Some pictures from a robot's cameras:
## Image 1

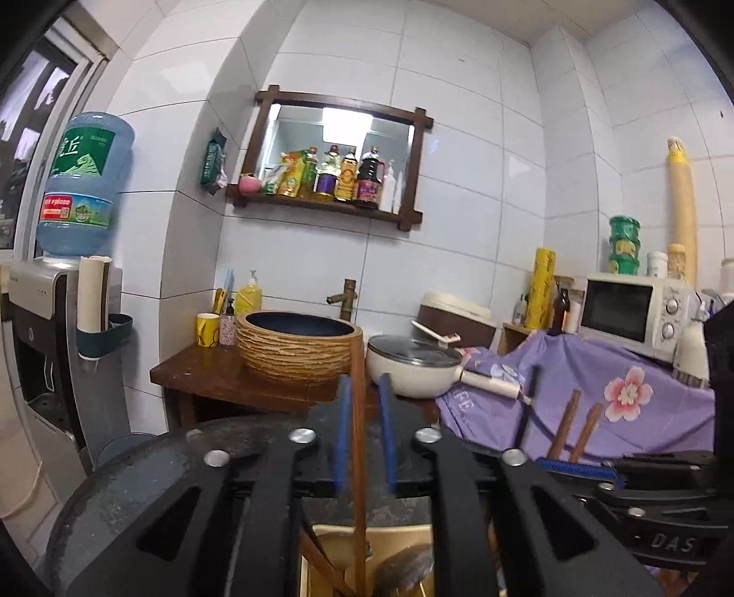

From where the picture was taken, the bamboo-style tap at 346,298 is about 100 centimeters away.
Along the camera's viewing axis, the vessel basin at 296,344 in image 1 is 66 centimeters out.
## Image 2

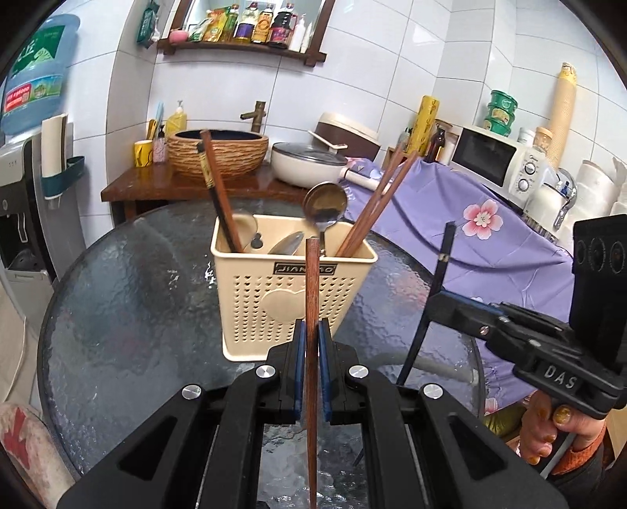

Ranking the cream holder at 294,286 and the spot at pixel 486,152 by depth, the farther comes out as the spot at pixel 486,152.
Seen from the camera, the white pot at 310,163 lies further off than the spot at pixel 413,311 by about 31 centimeters.
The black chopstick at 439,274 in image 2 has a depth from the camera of 13 centimeters.
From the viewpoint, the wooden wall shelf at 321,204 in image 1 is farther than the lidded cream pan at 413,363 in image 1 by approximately 27 centimeters.
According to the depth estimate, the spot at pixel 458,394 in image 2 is 27 centimeters from the camera.
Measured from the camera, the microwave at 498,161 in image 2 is 68 centimeters away.
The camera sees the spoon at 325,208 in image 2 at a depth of 23 centimeters.
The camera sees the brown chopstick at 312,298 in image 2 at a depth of 12 centimeters.
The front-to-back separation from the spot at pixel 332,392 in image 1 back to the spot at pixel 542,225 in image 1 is 49 centimeters.
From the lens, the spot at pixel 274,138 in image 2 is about 104 centimeters away.
